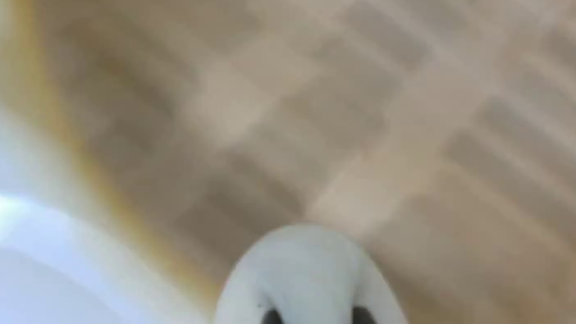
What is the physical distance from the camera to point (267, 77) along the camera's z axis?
0.25 m

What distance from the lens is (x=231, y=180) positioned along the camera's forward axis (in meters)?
0.25

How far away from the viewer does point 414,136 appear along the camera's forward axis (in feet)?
0.81

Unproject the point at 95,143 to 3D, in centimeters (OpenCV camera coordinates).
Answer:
(-6.7, -0.6, 25.9)

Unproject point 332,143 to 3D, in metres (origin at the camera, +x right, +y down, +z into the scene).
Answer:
(0.015, -0.006, 0.249)

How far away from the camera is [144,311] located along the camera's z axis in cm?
26.3

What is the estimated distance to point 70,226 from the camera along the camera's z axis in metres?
0.26

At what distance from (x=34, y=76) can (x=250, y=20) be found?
7.9 cm

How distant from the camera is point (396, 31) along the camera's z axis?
247 millimetres

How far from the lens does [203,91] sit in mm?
252

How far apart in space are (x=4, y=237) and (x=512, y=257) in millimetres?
177

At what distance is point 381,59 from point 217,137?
2.40 inches

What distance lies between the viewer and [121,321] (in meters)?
0.27

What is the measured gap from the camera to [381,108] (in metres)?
0.25

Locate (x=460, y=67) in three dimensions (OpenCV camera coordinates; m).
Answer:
(0.056, -0.031, 0.246)

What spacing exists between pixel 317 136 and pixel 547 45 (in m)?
0.08
